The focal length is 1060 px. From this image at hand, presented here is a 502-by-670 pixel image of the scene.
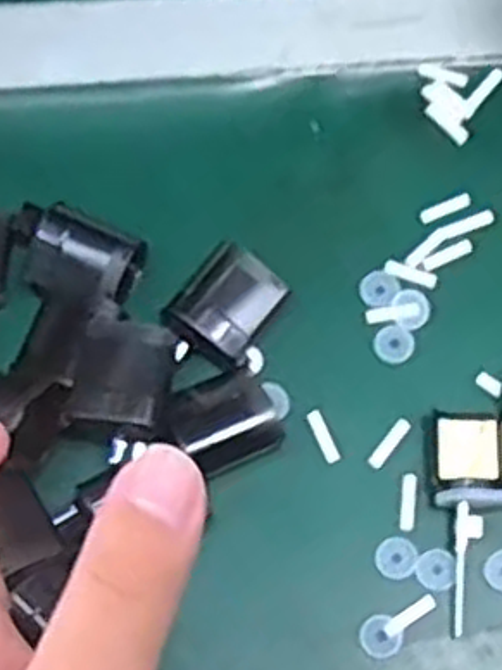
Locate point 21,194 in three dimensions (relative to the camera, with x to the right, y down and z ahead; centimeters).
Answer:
(-9.9, -5.9, 48.0)

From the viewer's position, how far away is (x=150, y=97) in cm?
49.7

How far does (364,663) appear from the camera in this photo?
0.402m

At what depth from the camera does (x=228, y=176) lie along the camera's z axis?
0.490m

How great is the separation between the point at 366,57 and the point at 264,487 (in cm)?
21.5

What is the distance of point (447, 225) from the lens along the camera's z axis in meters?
0.479

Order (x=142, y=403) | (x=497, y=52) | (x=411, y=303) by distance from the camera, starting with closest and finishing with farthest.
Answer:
(x=142, y=403) < (x=411, y=303) < (x=497, y=52)

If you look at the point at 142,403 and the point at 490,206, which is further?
the point at 490,206

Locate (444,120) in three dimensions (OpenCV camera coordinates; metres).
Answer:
(0.089, -0.098, 0.503)

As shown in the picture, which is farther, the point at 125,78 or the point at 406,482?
the point at 125,78

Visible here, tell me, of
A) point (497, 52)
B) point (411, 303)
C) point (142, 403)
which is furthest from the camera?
point (497, 52)

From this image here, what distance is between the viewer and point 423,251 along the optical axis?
1.564 feet

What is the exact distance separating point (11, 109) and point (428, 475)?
24.5 centimetres

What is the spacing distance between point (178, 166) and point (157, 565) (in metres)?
0.303

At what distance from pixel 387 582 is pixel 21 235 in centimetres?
21.5

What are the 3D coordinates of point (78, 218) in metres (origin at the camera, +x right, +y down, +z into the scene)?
(-0.073, -0.049, 0.471)

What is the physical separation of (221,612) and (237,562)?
21 millimetres

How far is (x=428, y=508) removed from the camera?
429 mm

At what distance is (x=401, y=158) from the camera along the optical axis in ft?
1.628

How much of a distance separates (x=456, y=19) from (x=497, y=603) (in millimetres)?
277

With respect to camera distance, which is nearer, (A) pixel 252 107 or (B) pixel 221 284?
(B) pixel 221 284

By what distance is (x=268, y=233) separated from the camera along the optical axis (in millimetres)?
481

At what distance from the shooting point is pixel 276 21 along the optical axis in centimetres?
52.9
